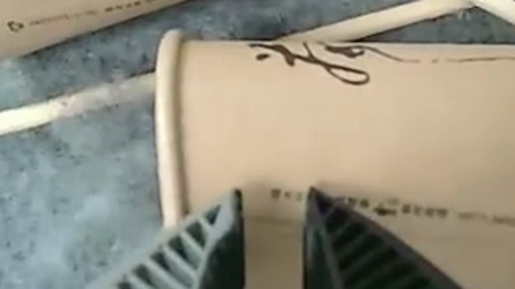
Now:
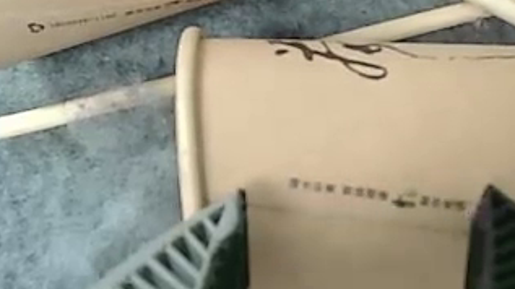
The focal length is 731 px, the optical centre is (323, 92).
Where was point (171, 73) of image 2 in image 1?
[153, 71]
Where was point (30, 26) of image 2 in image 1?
[9, 25]
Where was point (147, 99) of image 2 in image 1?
[129, 96]
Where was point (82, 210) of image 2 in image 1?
[68, 208]
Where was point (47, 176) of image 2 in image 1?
[33, 174]
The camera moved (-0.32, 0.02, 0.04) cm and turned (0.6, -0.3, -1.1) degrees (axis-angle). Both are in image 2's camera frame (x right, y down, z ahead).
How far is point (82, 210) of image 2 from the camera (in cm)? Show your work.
Same point in image 1: (68, 208)
Lens distortion: small
Corrected for the turn = (68, 208) rotated by (-0.6, 0.3, 1.1) degrees = (70, 211)
Disparity in x = 70 - 82 = -12 px
Pixels from centre = 70 - 323 = -253 px
Depth = (focal length * move right - pixels from centre * move ahead) / disparity = (731 * (-0.32) - (-253) * 0.04) / (-12) = (-233.92 - (-10.12)) / (-12) = -223.8 / (-12) = 18.7 cm
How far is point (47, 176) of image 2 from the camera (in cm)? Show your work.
Same point in image 1: (33, 174)
Lens distortion: small
Corrected for the turn = (33, 174) rotated by (-0.6, 0.3, 1.1) degrees = (35, 176)
Disparity in x = 35 - 47 = -12 px
Pixels from centre = 35 - 323 = -288 px
Depth = (focal length * move right - pixels from centre * move ahead) / disparity = (731 * (-0.32) - (-288) * 0.04) / (-12) = (-233.92 - (-11.52)) / (-12) = -222.4 / (-12) = 18.5 cm
